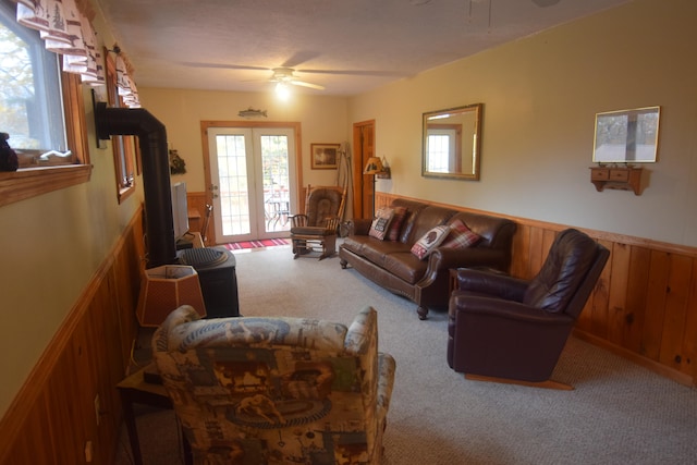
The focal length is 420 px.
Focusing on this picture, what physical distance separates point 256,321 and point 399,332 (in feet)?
8.12

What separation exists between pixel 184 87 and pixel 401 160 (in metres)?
3.58

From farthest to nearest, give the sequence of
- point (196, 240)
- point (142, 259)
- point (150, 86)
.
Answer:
point (150, 86)
point (196, 240)
point (142, 259)

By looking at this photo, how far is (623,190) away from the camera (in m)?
3.03

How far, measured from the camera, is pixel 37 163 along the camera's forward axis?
58.7 inches

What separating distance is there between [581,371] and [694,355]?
67 centimetres

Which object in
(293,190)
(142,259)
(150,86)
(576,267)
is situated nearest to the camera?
(576,267)

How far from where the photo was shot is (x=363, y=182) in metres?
7.62

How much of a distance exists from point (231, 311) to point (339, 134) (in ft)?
17.1

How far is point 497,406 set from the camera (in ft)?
8.18

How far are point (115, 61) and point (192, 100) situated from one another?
3526 mm

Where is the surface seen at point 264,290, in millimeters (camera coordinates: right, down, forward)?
(-950, 650, 4688)

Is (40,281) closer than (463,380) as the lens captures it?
Yes

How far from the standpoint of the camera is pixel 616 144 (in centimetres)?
305

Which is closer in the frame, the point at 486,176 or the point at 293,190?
the point at 486,176

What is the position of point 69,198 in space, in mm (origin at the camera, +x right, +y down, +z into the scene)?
(-1147, -139, 1709)

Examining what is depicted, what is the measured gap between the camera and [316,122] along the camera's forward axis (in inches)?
299

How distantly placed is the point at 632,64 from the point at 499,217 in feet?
5.63

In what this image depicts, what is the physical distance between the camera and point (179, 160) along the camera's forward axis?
6.74m

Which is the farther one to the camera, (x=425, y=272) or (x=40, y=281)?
(x=425, y=272)

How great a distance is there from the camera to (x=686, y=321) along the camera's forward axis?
2719 mm

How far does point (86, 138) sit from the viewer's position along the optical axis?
210 cm

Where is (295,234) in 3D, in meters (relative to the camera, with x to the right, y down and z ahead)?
(-0.78, 0.03, 6.11)
